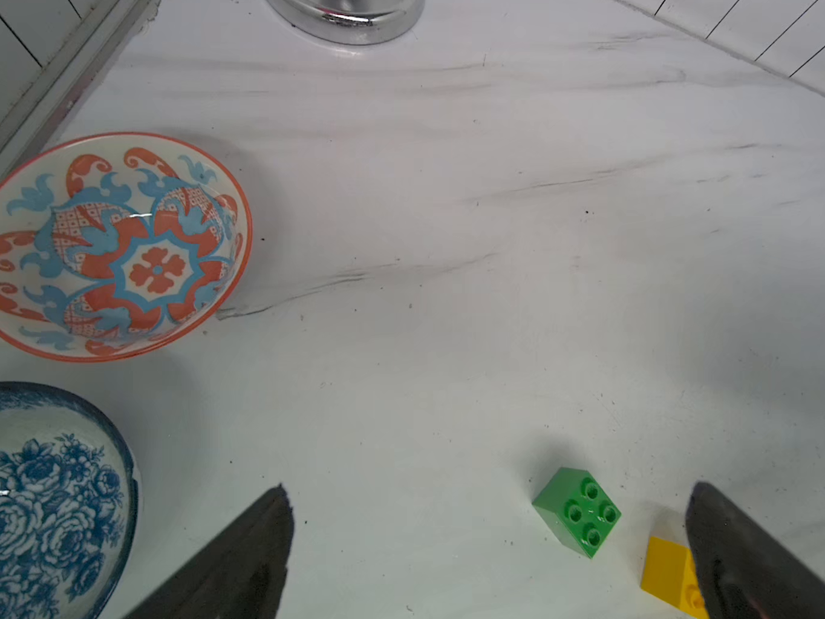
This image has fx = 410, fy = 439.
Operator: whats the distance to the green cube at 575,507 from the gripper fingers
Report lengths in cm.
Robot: From the end effector fingertips to the green cube at 575,507 it is 17.3 cm.
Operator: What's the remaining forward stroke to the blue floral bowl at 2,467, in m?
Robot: Measured along the approach axis, the fingertips are short of the blue floral bowl at 2,467 by 0.076 m.
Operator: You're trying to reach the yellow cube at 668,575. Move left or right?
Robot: The side of the gripper that the yellow cube at 668,575 is on is the right.
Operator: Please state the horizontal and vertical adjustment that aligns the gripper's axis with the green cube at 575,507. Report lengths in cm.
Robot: Aligning the claw with the green cube at 575,507 in the gripper frame takes 6.0 cm right and 13.4 cm down.
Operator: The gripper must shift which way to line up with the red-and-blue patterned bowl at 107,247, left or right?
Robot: For alignment with the red-and-blue patterned bowl at 107,247, the direction of travel is left.
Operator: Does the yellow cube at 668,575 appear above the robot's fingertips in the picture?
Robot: No.
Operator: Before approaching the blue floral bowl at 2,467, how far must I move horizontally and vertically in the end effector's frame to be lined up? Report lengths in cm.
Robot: The sideways and vertical offset from the gripper's axis to the blue floral bowl at 2,467 is 23.0 cm left and 8.2 cm down.
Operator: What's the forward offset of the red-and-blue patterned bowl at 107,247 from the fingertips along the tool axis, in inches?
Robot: Looking down the gripper's axis, the fingertips are behind the red-and-blue patterned bowl at 107,247 by 6.4 in.
